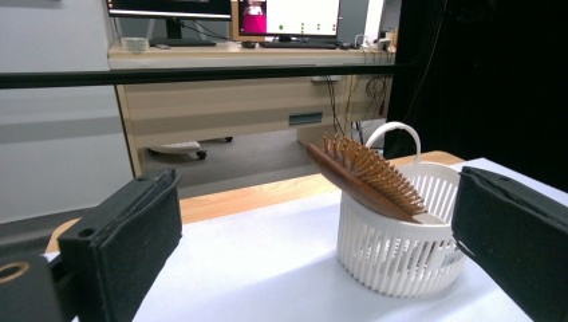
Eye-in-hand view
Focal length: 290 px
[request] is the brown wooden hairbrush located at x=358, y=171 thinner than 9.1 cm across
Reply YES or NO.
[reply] YES
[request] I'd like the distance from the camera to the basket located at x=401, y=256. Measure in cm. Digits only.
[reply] 27.6
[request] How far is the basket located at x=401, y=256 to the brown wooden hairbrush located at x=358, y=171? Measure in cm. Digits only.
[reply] 10.4
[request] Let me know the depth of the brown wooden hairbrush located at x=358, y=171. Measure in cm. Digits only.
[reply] 23.9
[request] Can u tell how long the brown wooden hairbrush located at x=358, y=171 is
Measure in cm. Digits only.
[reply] 11.0
